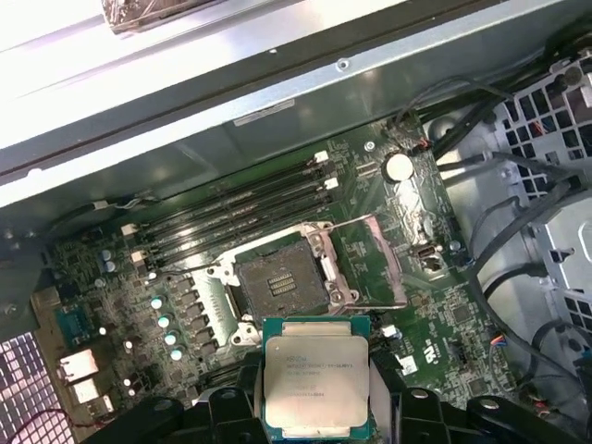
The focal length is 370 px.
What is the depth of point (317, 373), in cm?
15.1
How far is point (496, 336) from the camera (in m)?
0.269
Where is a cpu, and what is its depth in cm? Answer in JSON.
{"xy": [315, 379], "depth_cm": 15.1}
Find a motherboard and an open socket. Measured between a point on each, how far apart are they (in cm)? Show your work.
Motherboard: pixel (435, 314), depth ≈ 28.4 cm
Open socket: pixel (281, 281), depth ≈ 27.8 cm
Gap in the image plane ≈ 12.2 cm
Depth gap = 28.4 − 27.8 = 0.6 cm
Total distance = √(gap in the image plane² + depth gap²) = √(12.2² + 0.6²) = 12.2 cm
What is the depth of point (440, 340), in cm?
28.5
